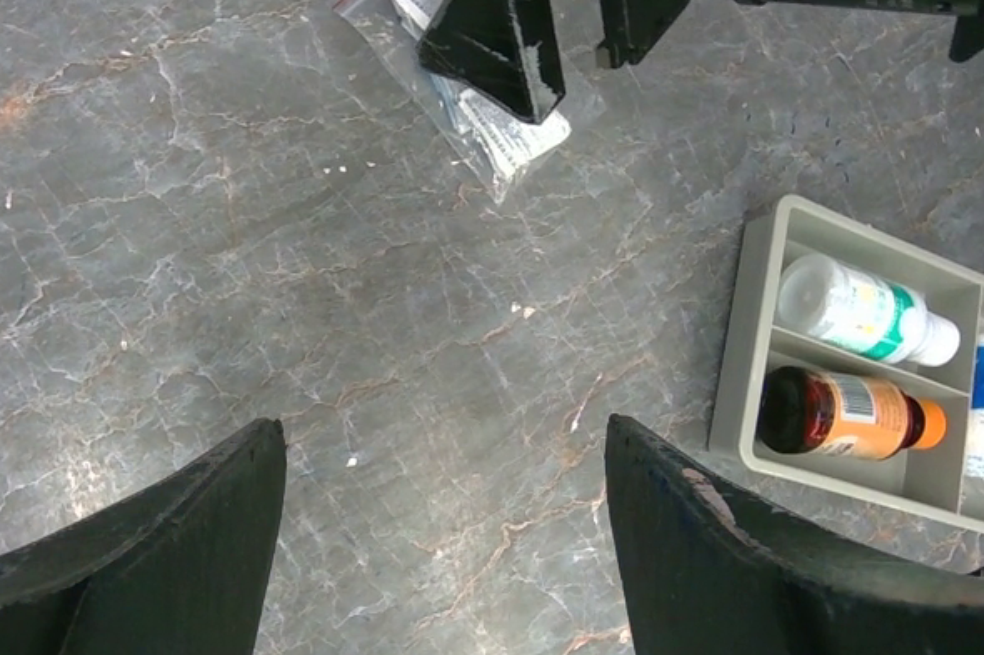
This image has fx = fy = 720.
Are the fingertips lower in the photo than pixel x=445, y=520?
No.
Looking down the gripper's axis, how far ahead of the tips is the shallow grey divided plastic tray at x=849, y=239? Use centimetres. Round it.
Around 21 cm forward.
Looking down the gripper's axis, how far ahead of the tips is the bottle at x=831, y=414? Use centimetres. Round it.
Around 11 cm forward.
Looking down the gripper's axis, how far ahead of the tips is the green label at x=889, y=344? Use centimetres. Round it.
Around 15 cm forward.
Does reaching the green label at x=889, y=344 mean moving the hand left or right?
The answer is right.
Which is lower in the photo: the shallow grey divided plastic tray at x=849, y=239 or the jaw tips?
The jaw tips are lower in the photo.
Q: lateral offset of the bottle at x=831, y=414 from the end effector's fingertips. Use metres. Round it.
Something like 0.19 m to the right.
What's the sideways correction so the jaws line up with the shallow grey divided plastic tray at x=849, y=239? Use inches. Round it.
About 9 in to the right.
